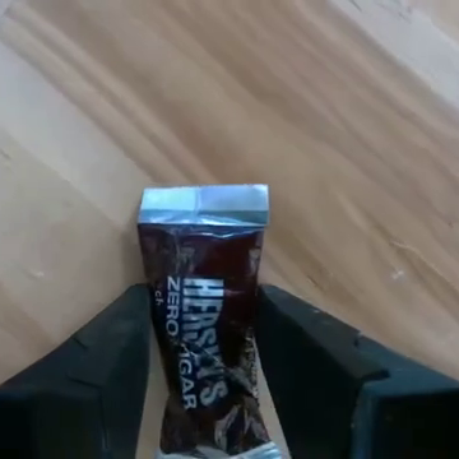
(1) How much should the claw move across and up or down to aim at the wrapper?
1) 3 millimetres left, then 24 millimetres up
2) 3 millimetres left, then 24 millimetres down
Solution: 1
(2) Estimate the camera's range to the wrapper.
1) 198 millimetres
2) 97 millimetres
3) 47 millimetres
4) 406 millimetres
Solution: 2
